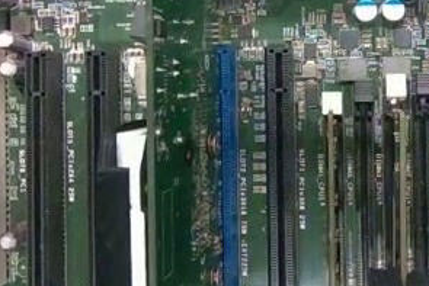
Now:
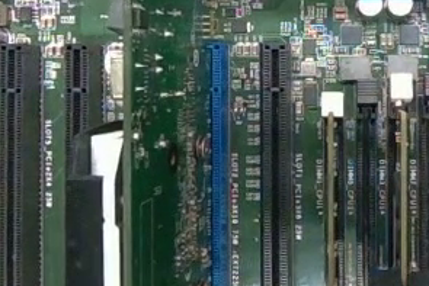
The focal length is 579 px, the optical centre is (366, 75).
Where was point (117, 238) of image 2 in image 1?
[142, 222]
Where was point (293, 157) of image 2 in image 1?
[296, 152]
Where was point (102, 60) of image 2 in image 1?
[121, 65]
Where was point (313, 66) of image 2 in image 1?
[314, 68]
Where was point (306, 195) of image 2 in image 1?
[309, 187]
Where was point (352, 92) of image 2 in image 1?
[350, 91]
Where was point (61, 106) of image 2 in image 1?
[82, 108]
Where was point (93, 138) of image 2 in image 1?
[119, 135]
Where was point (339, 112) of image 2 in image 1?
[338, 110]
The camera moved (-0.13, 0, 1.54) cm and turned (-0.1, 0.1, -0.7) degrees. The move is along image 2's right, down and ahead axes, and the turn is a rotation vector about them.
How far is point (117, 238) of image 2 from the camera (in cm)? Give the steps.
Match in image 1: (142, 222)
Lens distortion: small
Without the rotation = (142, 222) rotated by (0.1, -0.1, 0.7) degrees = (139, 218)
Parallax in x = 139 - 117 = 22 px
Pixels from centre = 139 - 366 = -227 px
Depth = (focal length * move right - pixels from centre * move ahead) / parallax = (579 * (-0.13) - (-227) * 1.54) / 22 = (-75.27 - (-349.58)) / 22 = 274.31 / 22 = 12.5 cm
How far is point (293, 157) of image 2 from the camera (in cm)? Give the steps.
Match in image 1: (296, 152)
Lens distortion: small
Without the rotation = (296, 152) rotated by (0.1, -0.1, 0.7) degrees = (294, 150)
Parallax in y = 150 - 157 = -7 px, too small to triangulate
Depth: about 18.6 cm
